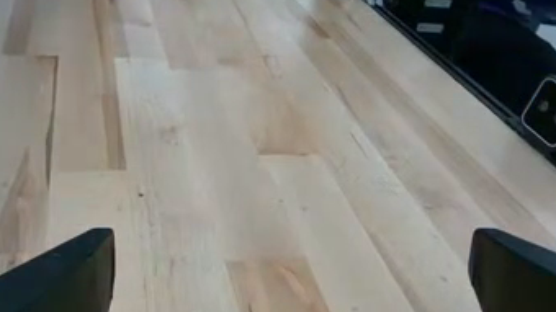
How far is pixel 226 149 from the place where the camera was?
353 millimetres

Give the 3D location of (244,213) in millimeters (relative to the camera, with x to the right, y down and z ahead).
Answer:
(-20, 33, 303)

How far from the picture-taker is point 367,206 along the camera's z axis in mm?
330

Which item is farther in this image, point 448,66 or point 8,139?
point 448,66

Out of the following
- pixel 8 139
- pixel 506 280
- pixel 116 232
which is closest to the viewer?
pixel 506 280

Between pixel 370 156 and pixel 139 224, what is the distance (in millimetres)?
174

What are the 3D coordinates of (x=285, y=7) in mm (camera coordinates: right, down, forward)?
(8, -170, 609)

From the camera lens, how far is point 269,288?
10.26 inches

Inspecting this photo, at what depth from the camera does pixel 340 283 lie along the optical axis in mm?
272

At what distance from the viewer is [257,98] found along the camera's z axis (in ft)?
1.37

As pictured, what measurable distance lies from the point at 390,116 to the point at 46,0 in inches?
13.64

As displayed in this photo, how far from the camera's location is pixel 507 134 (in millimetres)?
443

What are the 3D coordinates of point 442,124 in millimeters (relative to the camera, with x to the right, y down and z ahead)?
(133, -25, 439)

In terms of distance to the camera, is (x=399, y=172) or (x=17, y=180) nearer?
(x=17, y=180)

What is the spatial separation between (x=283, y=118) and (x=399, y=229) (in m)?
0.13

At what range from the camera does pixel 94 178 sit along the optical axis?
0.992ft

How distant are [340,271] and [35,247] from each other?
0.15 m

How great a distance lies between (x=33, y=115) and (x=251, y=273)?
19.0 cm

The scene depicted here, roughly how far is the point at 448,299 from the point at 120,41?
13.34 inches

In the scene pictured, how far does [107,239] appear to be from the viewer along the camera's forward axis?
0.10m

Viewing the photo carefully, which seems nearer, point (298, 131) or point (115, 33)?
point (298, 131)

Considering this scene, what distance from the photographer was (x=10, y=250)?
24.7 cm

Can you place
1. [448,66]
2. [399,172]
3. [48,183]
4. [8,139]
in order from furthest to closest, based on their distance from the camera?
[448,66]
[399,172]
[8,139]
[48,183]
